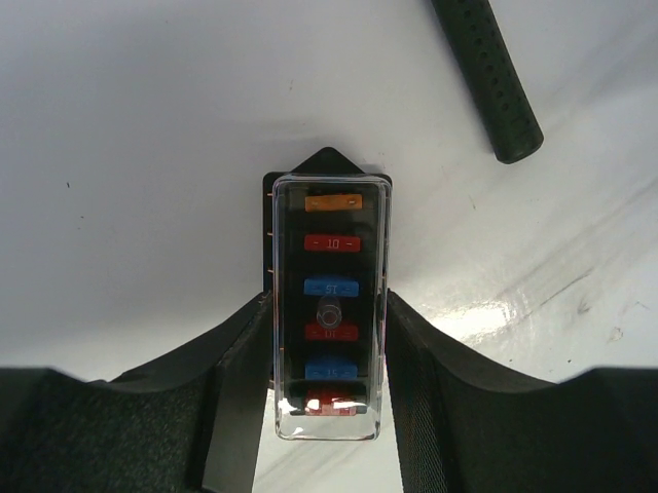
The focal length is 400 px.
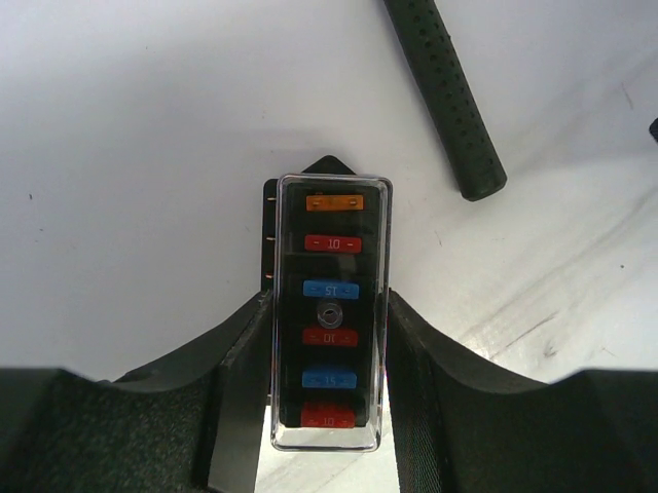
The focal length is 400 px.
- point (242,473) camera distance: 3.5in
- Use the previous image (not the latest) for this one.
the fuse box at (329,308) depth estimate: 5.7in
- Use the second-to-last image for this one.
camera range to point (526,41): 6.4in
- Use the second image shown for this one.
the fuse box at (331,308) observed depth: 5.3in
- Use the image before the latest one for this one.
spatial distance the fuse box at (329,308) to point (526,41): 5.3in
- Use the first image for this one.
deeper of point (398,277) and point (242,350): point (398,277)
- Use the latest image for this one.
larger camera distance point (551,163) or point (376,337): point (551,163)
